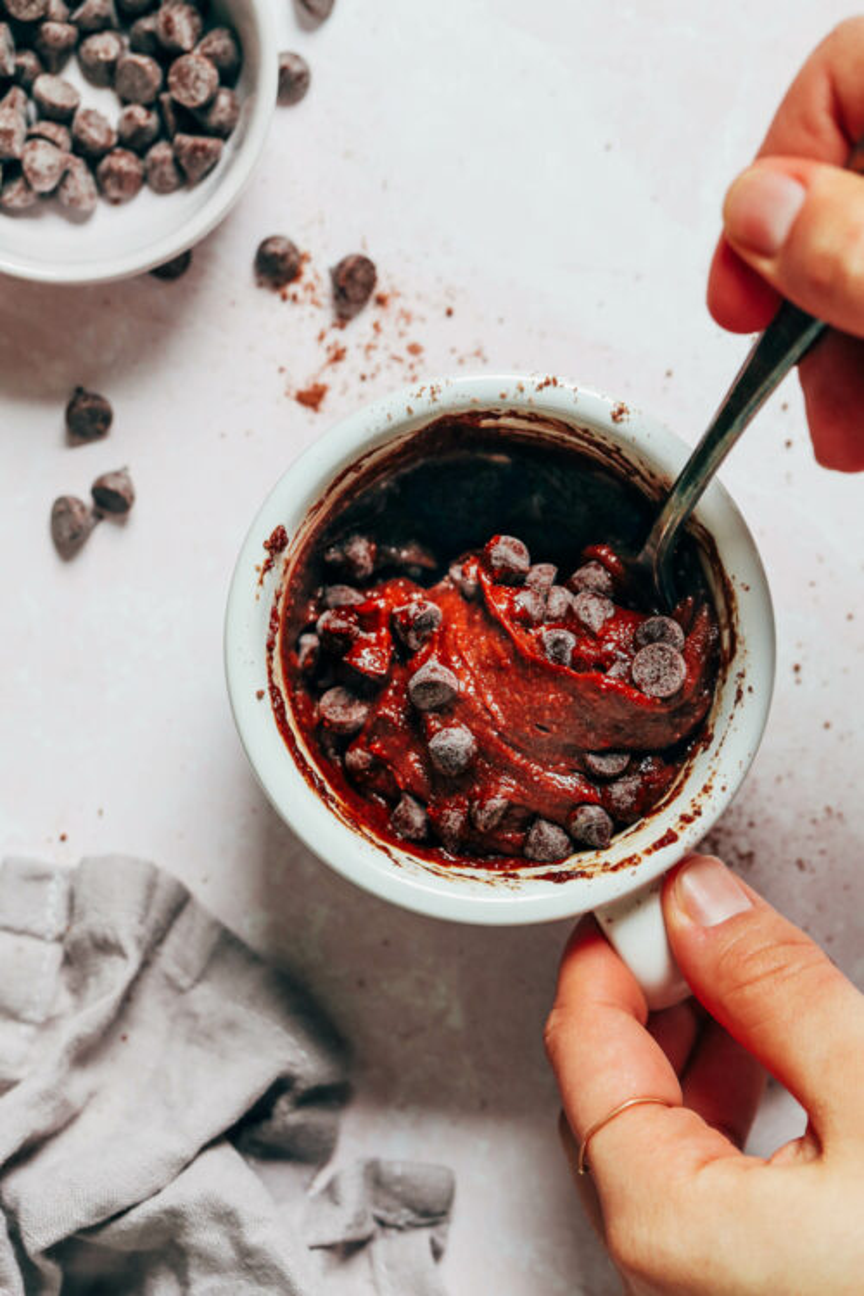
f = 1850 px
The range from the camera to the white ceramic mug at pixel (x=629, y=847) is 11.2 in.
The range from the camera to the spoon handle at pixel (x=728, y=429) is 10.6 in.
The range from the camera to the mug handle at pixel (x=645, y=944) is 11.4 in.
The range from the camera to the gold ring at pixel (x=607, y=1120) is 11.2 in.
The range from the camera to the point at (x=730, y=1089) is 12.7 in.
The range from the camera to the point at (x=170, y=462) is 13.4 in.
